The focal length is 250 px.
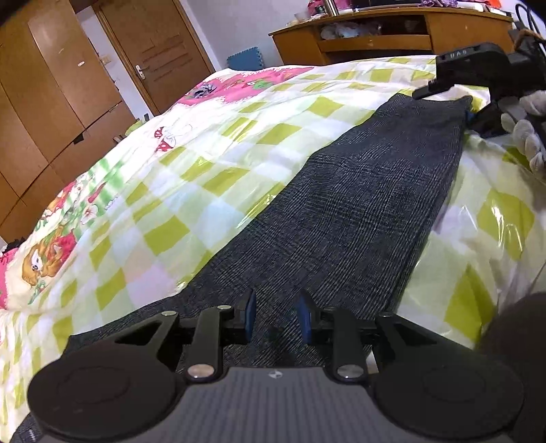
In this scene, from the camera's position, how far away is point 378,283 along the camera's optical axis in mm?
152

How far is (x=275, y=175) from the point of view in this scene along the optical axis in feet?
0.985

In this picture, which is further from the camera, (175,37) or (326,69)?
(175,37)

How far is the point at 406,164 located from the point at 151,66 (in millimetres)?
2884

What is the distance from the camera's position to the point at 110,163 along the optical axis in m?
0.784

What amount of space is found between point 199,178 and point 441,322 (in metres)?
0.371

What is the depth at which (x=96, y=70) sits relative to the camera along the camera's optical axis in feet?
4.463

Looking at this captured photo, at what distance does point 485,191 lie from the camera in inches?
6.32

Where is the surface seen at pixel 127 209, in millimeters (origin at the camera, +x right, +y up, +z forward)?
(-283, 50, 430)

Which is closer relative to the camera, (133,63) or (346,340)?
(346,340)

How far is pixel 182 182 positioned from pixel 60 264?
377 millimetres

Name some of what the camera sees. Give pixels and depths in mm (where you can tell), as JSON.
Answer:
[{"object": "wooden wardrobe", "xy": [51, 102]}, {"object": "wooden desk", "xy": [392, 34]}, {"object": "blue foam mat", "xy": [246, 61], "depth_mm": 2098}]

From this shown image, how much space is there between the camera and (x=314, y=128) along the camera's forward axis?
35.3cm

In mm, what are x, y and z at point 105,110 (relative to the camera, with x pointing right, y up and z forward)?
(-1398, 1039, 1581)

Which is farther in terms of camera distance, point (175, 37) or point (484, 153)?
point (175, 37)

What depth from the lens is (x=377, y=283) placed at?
152 mm

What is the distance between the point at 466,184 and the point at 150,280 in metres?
0.338

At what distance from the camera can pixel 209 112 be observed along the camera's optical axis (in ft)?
2.074
